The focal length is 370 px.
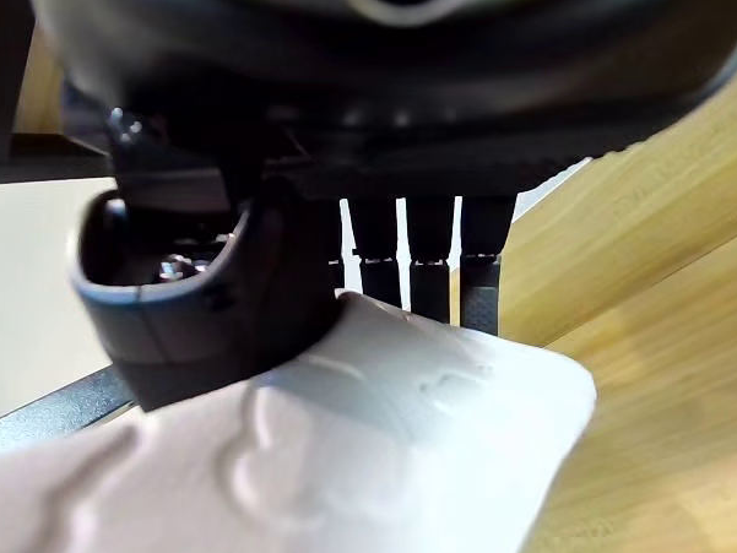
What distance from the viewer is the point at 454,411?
2.45 inches

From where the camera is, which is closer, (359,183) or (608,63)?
(608,63)

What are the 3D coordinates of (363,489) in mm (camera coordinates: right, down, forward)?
(-1, 29, 49)

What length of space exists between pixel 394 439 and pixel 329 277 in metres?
0.031

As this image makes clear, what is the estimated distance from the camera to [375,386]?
0.199ft

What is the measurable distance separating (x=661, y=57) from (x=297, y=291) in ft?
0.190

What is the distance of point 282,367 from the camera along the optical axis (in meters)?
0.061

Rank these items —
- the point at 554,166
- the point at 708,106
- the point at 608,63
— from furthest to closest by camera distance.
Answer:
the point at 708,106, the point at 554,166, the point at 608,63

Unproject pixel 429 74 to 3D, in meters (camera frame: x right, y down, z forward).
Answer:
(0.008, -0.025, 0.045)

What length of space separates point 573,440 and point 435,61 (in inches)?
3.03

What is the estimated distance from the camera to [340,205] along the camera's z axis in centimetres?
9.8

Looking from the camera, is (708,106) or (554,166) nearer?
(554,166)

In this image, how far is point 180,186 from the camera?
54 mm

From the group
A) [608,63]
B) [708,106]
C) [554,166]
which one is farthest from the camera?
[708,106]

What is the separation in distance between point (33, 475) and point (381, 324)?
53mm

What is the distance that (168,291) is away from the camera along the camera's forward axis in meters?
0.049

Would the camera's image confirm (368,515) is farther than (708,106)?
No

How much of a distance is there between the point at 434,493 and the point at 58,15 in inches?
2.98

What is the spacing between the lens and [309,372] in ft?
0.198

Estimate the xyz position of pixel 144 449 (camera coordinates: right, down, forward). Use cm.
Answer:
(-2.7, 2.1, 4.6)

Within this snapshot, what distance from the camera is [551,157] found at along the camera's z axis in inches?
2.35

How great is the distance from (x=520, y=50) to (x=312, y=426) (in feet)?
0.180

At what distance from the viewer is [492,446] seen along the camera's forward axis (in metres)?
0.061
